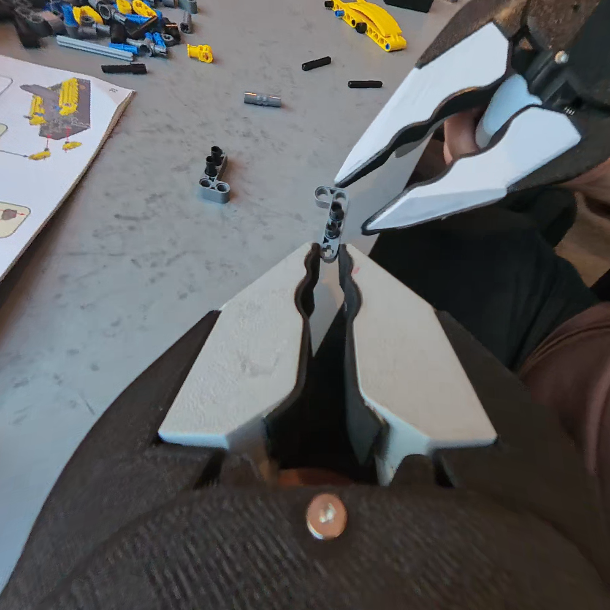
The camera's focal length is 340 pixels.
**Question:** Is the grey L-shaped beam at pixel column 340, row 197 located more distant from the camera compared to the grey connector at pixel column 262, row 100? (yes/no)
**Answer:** no

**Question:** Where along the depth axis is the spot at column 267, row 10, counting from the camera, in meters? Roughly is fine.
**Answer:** 0.28 m

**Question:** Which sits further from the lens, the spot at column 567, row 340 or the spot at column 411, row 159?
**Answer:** the spot at column 567, row 340

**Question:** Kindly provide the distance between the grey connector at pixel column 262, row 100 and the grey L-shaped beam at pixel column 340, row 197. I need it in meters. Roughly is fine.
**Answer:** 0.12 m

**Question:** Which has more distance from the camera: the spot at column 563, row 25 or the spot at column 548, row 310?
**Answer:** the spot at column 548, row 310

